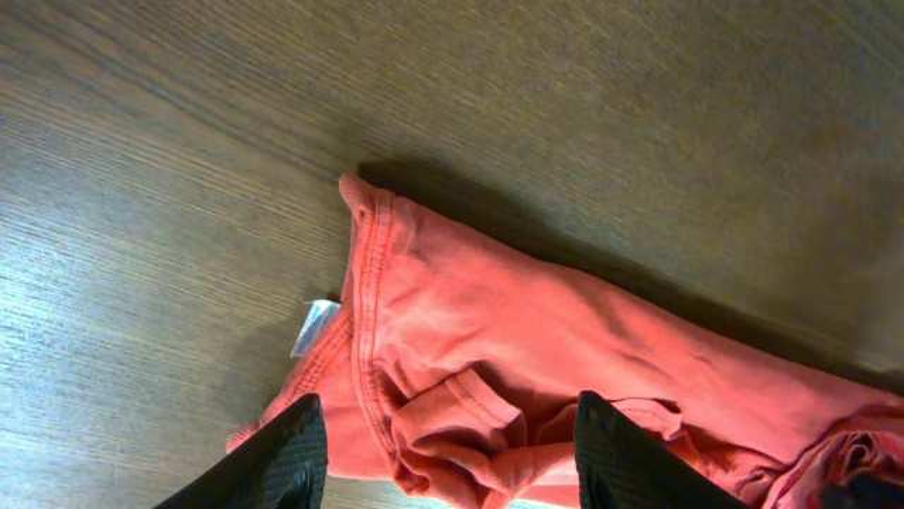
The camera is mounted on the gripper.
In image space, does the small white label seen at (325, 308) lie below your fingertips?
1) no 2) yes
1
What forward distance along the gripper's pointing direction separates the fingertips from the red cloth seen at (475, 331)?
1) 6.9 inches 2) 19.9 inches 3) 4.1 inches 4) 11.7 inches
3
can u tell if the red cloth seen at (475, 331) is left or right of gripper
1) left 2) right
2
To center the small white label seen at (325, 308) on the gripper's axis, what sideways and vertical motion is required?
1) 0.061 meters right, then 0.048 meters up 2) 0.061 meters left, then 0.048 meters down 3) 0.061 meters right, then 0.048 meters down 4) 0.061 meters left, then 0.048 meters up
2
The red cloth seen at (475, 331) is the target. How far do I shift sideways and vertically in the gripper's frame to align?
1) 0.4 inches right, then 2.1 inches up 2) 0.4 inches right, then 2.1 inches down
2
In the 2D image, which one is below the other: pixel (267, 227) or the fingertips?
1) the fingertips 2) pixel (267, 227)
1
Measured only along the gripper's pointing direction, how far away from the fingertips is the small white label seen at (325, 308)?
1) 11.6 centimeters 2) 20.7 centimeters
1
